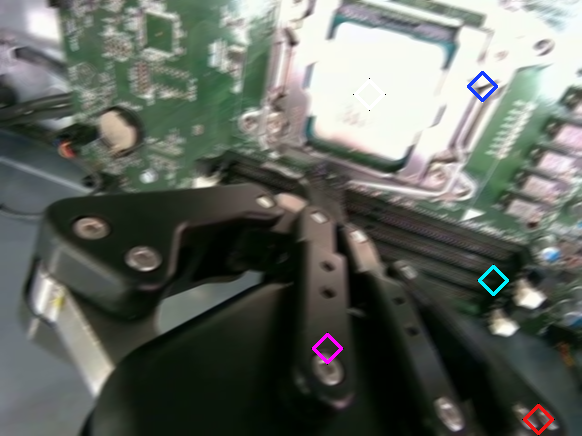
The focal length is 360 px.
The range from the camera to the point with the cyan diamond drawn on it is 16.2 cm.
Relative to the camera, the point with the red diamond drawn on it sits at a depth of 7.6 cm.
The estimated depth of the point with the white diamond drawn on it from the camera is 13.1 cm.
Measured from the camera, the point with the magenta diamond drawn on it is 6.7 cm away.
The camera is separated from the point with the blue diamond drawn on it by 12.2 cm.
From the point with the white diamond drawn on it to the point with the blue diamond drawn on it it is 3.8 cm.
